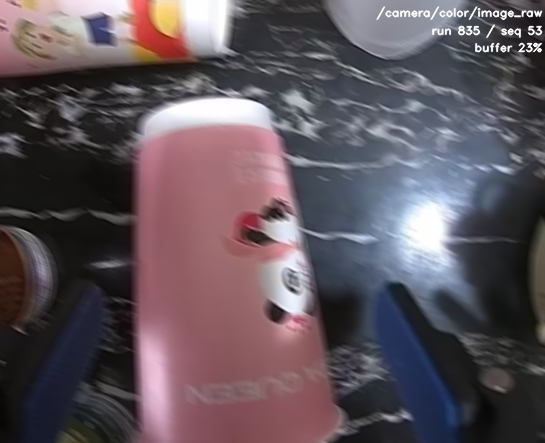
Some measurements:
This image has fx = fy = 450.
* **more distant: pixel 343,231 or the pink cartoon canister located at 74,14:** Pixel 343,231.
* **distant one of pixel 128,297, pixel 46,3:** Pixel 128,297.
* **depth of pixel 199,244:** 0.159 metres.
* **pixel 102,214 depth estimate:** 0.238 metres.
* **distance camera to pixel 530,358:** 0.215 metres.
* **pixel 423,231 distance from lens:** 0.221 metres.
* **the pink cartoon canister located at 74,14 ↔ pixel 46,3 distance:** 0.015 metres.
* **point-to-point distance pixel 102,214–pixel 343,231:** 0.132 metres.
